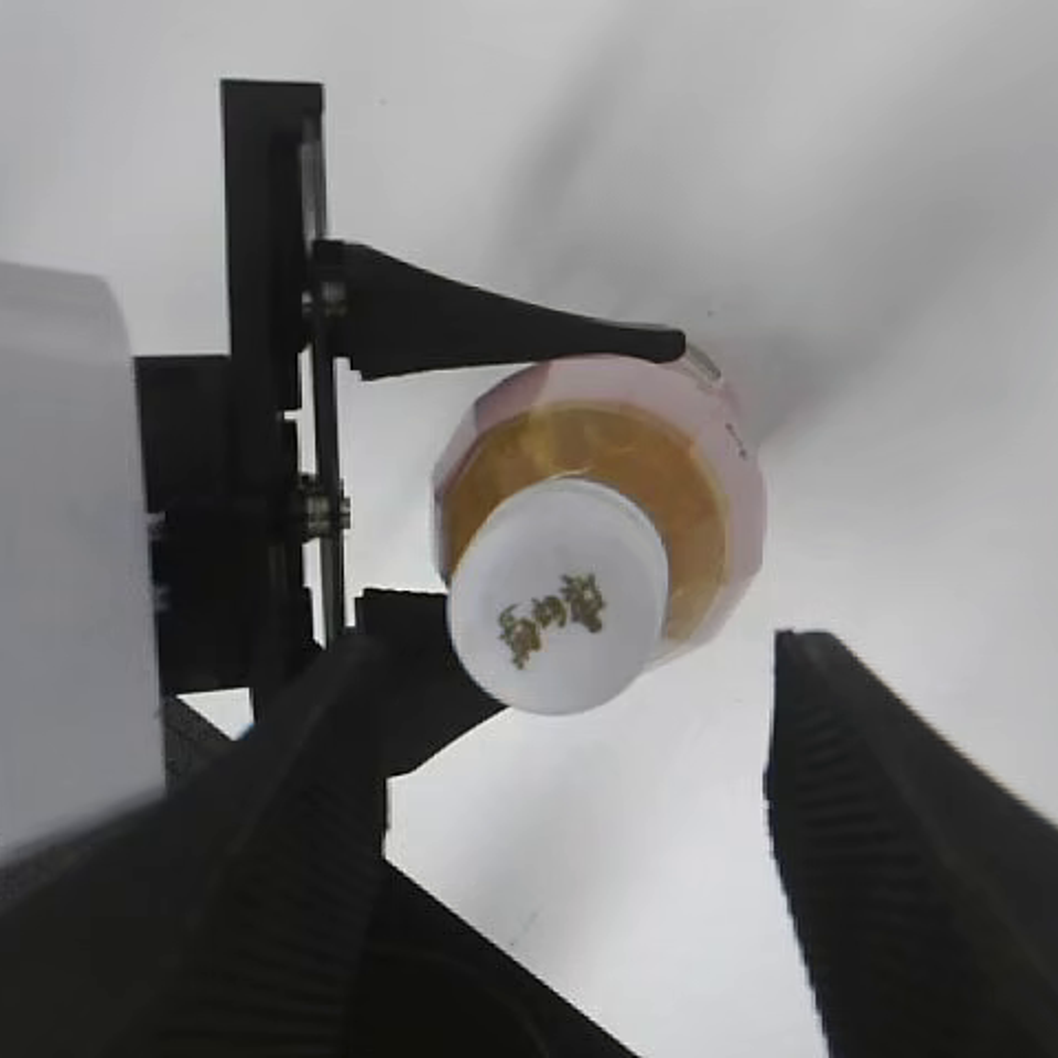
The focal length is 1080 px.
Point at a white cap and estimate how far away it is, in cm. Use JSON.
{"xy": [556, 600], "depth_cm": 15.8}
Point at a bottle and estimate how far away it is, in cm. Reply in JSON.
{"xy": [596, 486], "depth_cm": 17.1}
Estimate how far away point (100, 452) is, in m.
0.141
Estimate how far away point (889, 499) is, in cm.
34.2
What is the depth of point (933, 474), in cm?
33.8
